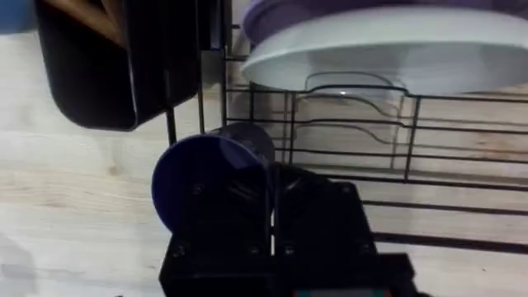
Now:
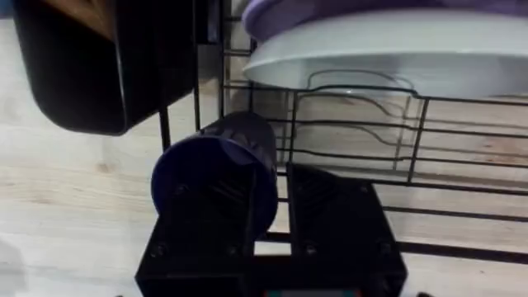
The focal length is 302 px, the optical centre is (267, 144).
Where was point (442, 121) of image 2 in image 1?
[435, 119]
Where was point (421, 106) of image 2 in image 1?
[413, 105]
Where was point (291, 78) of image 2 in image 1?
[288, 78]
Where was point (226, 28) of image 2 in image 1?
[227, 35]
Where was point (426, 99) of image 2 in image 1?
[418, 98]
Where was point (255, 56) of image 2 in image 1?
[253, 55]
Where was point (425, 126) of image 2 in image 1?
[418, 124]
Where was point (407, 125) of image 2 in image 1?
[401, 123]
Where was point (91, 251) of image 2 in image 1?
[100, 253]
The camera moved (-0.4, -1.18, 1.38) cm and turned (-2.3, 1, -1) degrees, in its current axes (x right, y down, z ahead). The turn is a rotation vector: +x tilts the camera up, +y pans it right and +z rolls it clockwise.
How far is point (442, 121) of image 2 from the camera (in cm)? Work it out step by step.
Same point in image 1: (435, 119)
Lens distortion: small
Without the rotation = (435, 119) rotated by (2.3, -1, 1) degrees = (429, 110)
Disparity in x = 429 − 442 = -13 px
Pixels from centre = 429 − 267 = 162 px
Depth = (focal length × move right − pixels from centre × move ahead) ÷ disparity = (302 × (-0.4) − 162 × 1.38) ÷ (-13) = (-120.8 − 223.56) ÷ (-13) = -344.36 ÷ (-13) = 26.5 cm
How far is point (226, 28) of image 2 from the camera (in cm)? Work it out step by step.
Same point in image 1: (227, 35)
Lens distortion: small
Without the rotation = (227, 35) rotated by (2.3, -1, 1) degrees = (223, 20)
Disparity in y = 20 − 28 = -8 px, too small to triangulate
Depth ≈ 25.4 cm
